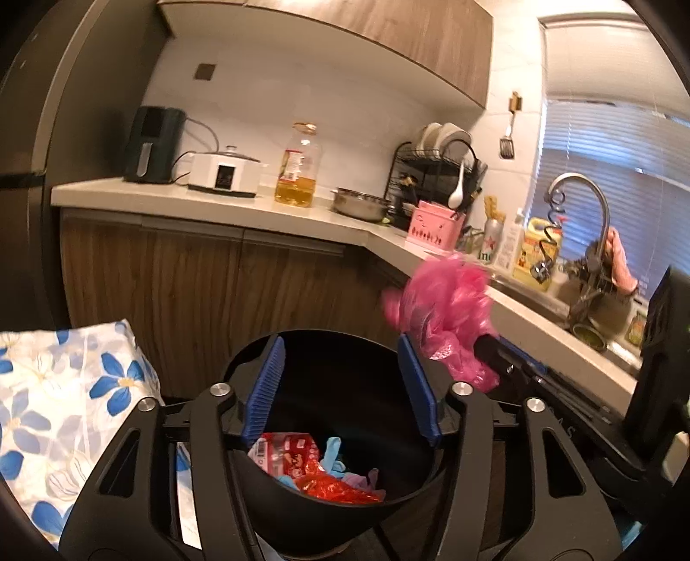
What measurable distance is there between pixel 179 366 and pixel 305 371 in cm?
63.2

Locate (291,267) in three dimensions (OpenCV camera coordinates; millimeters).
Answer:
(-140, -20, 720)

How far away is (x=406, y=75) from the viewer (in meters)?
0.922

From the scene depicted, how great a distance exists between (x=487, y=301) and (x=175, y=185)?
1.010 meters

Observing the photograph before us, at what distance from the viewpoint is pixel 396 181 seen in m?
1.303

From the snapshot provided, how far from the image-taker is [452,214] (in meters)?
0.694

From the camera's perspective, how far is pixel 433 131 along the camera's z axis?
38.58 inches

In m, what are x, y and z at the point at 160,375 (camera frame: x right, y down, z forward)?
(-0.606, 0.335, 0.676)

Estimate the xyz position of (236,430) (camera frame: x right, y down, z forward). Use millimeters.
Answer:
(-31, 46, 63)

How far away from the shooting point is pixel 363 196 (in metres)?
1.060

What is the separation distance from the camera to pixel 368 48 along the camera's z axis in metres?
0.767

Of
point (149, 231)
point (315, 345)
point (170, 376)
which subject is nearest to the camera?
point (315, 345)

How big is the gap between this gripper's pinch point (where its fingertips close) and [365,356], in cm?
20.4

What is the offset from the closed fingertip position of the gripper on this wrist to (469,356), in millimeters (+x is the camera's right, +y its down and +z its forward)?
(83, 18, 20)

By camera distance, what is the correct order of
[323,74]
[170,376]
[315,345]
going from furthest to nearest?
[323,74], [170,376], [315,345]

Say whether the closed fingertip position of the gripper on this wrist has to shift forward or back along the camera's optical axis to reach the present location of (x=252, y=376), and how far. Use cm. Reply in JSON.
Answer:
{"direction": "back", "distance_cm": 4.5}

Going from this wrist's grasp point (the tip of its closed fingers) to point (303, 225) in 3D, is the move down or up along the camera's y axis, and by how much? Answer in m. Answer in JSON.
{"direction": "up", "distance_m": 0.162}

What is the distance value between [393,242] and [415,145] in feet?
2.398

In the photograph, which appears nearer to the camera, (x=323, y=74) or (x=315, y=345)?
(x=315, y=345)

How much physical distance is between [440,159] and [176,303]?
1.086 meters

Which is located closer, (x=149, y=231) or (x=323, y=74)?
(x=149, y=231)

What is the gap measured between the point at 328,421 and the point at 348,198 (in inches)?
35.30

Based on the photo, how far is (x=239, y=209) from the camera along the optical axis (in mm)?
602

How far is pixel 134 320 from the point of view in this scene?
59.0 centimetres

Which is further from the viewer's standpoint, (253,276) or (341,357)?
(253,276)

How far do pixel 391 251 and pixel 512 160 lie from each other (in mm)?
771

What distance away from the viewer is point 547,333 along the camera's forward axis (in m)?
0.250
